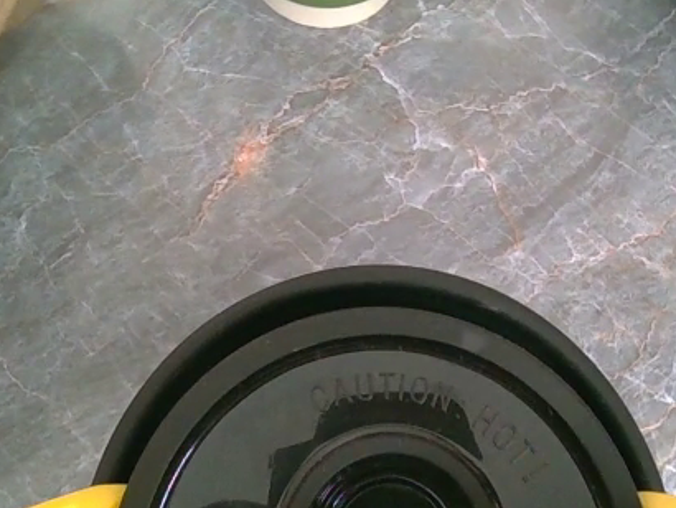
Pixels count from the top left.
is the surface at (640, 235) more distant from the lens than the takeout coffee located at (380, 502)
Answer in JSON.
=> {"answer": true}
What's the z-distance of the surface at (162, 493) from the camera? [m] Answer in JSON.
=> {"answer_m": 0.083}
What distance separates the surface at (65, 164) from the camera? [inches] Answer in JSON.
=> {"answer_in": 9.3}
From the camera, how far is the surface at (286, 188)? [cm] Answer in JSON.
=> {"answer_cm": 23.5}
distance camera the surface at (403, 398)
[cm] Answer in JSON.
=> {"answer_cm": 8.6}
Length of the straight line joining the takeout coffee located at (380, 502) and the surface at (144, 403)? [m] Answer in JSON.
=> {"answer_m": 0.036}
